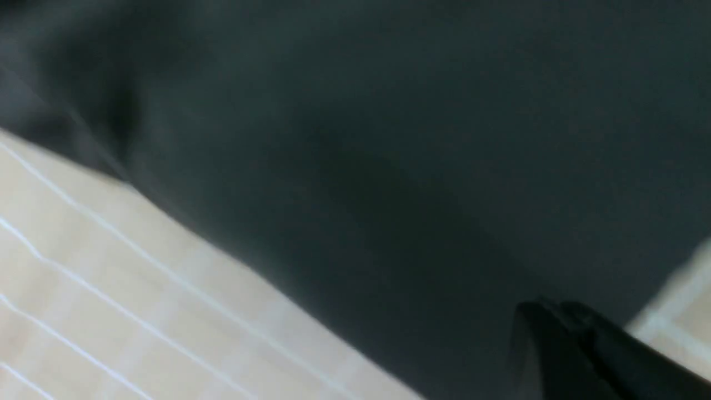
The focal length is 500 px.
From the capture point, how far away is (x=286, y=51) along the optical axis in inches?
8.13

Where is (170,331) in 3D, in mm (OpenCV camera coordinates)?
(-102, 64, 265)

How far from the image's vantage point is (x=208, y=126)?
8.43 inches

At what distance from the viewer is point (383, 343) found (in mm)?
222

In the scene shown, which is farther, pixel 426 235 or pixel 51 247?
pixel 51 247

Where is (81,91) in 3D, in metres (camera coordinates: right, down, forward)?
(-0.128, -0.053, 0.227)

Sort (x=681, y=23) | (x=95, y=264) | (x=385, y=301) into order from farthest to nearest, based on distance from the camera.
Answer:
(x=95, y=264) > (x=385, y=301) > (x=681, y=23)

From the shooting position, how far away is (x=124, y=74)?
22.3 centimetres

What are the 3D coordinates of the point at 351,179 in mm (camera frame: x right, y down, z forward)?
(-6, -12, 209)

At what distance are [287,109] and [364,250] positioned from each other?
67mm

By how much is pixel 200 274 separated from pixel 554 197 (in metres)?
0.172

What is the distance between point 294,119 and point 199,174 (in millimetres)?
49

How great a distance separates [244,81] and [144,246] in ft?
0.349

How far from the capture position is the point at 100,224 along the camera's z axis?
26.1 centimetres

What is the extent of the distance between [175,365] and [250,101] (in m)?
0.149

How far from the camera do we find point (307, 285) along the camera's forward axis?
22.2 centimetres

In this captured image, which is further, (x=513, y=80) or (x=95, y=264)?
(x=95, y=264)

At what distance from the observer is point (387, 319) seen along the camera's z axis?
0.713ft

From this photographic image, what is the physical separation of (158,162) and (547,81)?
16.6 cm

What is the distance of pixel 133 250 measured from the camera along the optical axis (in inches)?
10.23

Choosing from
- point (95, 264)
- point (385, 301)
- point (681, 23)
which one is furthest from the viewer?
point (95, 264)

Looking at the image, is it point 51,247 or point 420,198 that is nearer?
point 420,198

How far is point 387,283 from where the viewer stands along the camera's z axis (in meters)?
0.214
